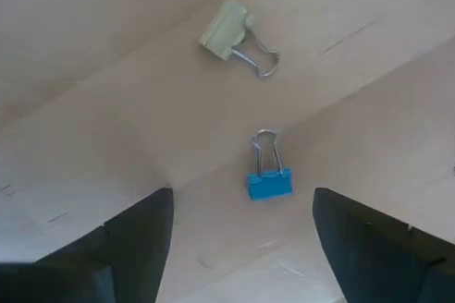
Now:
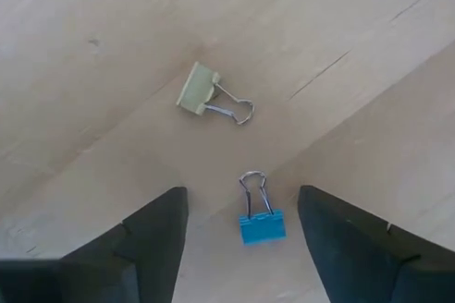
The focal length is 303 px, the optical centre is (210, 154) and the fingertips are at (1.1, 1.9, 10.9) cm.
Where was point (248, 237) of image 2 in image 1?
[256, 194]
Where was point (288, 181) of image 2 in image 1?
[296, 142]
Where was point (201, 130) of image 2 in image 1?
[218, 77]
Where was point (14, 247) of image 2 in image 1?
out of view
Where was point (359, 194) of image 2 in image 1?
[353, 162]
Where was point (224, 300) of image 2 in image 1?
[216, 247]
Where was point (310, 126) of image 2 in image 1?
[329, 88]
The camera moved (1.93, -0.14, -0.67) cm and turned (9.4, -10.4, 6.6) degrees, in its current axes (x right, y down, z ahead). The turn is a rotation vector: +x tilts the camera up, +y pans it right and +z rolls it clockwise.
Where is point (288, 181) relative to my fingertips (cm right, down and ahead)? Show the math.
Same point in image 1: (296, 142)
Lens distortion: small
Corrected for the turn = (296, 142) rotated by (-9.4, 10.4, -6.6) degrees = (361, 179)
Disparity in x = 361 - 288 = 73 px
Pixels from centre = 361 - 210 = 151 px
Depth = (focal length × move right - pixels from centre × move ahead) / disparity = (303 × 1.93 - 151 × (-0.67)) / 73 = (584.79 - (-101.17)) / 73 = 685.96 / 73 = 9.4 cm
Right of the camera = (x - centre x) × depth / focal length = (288 - 210) × 9.4 / 303 = 2.4 cm
Down from the camera = (y - centre y) × depth / focal length = (181 - 154) × 9.4 / 303 = 0.8 cm
Offset = (right, down, depth) - fingertips = (2.4, 0.8, 9.4) - (1.1, 1.9, 10.9) = (1.3, -1.1, -1.5) cm
Would closing now pinch that exact spot? maybe
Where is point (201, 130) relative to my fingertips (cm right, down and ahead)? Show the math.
Same point in image 1: (218, 77)
Lens distortion: small
Corrected for the turn = (218, 77) rotated by (-9.4, 10.4, -6.6) degrees = (267, 124)
Disparity in x = 267 - 201 = 66 px
Pixels from centre = 267 - 210 = 57 px
Depth = (focal length × move right - pixels from centre × move ahead) / disparity = (303 × 1.93 - 57 × (-0.67)) / 66 = (584.79 - (-38.19)) / 66 = 622.98 / 66 = 9.4 cm
Right of the camera = (x - centre x) × depth / focal length = (201 - 210) × 9.4 / 303 = -0.3 cm
Down from the camera = (y - centre y) × depth / focal length = (130 - 154) × 9.4 / 303 = -0.7 cm
Offset = (right, down, depth) - fingertips = (-0.3, -0.7, 9.4) - (1.1, 1.9, 10.9) = (-1.4, -2.6, -1.5) cm
Would closing now pinch that exact spot? no
